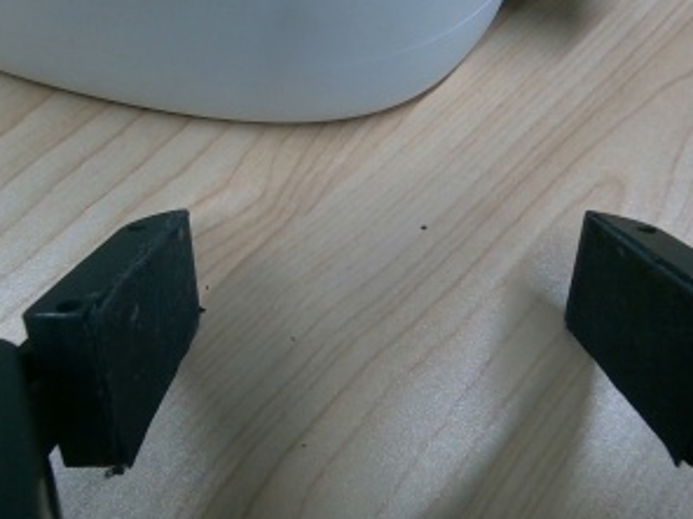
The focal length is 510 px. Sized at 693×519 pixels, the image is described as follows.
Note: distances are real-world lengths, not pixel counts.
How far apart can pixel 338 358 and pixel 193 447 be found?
3.1 centimetres

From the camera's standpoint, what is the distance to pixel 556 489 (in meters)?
0.090

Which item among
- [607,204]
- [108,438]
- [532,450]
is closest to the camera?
[108,438]

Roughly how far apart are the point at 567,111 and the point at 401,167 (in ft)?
0.150

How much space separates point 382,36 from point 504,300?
0.059 m

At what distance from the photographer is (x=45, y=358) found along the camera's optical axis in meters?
0.063

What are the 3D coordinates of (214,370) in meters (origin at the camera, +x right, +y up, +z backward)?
(-0.026, -0.022, -0.099)

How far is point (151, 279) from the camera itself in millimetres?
76

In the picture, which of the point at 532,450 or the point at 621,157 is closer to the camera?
the point at 532,450

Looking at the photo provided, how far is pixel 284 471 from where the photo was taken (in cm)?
9.1

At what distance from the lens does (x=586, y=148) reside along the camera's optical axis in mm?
121

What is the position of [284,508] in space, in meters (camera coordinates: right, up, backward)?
(-0.011, -0.044, -0.089)

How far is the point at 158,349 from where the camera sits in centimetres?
7.8

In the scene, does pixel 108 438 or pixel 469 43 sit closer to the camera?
pixel 108 438

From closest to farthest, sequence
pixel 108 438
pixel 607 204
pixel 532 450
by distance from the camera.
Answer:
pixel 108 438 < pixel 532 450 < pixel 607 204

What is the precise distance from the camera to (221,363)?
99 mm

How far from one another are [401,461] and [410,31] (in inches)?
3.32

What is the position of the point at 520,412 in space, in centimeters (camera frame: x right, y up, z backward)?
(3.3, -2.9, -9.5)

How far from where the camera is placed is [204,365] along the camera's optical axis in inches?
3.91

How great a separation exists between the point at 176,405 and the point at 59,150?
0.227 feet

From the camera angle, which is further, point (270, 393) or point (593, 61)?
point (593, 61)

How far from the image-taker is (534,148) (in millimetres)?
121
